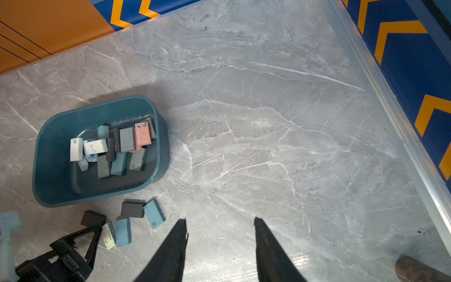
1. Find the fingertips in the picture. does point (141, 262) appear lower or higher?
In the picture, point (141, 262) appears lower than the fingertips.
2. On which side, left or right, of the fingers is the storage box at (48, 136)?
Left for the storage box at (48, 136).
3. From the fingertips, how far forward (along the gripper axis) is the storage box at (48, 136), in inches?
It's 8.5 inches.
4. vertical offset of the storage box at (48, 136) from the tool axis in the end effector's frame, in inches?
You'd move 2.0 inches down.
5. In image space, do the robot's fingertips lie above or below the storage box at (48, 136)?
The robot's fingertips appear below the storage box at (48, 136) in the image.
